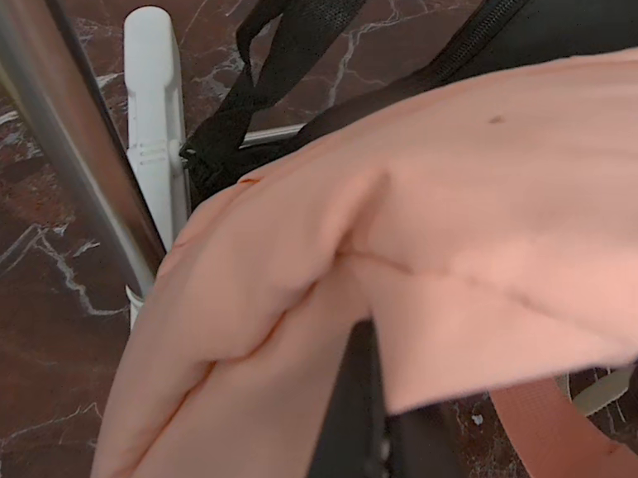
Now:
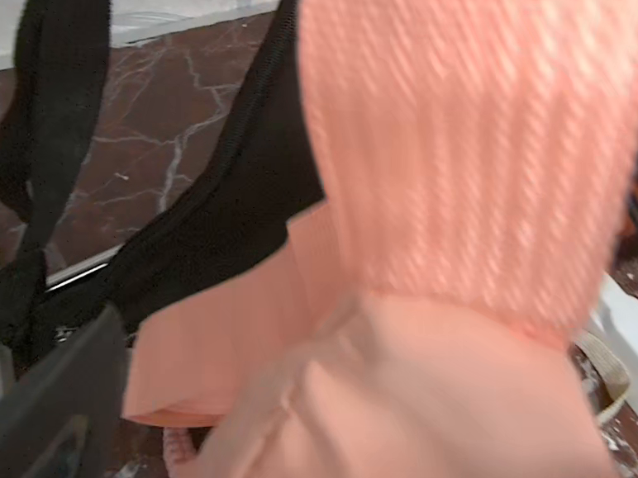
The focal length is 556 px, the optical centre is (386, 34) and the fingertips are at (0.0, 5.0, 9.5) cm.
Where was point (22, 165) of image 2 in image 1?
[271, 19]
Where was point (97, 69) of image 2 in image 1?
out of view
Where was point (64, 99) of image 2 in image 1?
out of view
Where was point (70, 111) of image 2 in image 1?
out of view
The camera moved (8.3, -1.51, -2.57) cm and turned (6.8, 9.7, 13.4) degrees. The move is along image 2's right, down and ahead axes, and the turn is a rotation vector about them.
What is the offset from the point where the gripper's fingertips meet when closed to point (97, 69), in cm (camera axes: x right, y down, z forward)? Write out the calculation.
Match in image 1: out of view, so can't triangulate
Depth ≈ 21.4 cm
Right of the camera = (x - centre x) × depth / focal length = (97 - 386) × 21.4 / 556 = -11.1 cm
Down from the camera = (y - centre y) × depth / focal length = (69 - 34) × 21.4 / 556 = 1.3 cm
From the fingertips = (right, down, depth) - fingertips = (-11.1, 1.3, 21.4) - (0.0, 5.0, 9.5) = (-11.1, -3.7, 11.9) cm
Between the fingers? no
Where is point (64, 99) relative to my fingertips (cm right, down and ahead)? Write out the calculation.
Match in image 1: out of view, so can't triangulate
Depth ≈ 21.8 cm
Right of the camera ≈ -12.7 cm
Down from the camera ≈ 2.4 cm
From the fingertips = (right, down, depth) - fingertips = (-12.7, 2.4, 21.8) - (0.0, 5.0, 9.5) = (-12.7, -2.6, 12.3) cm
Between the fingers? no
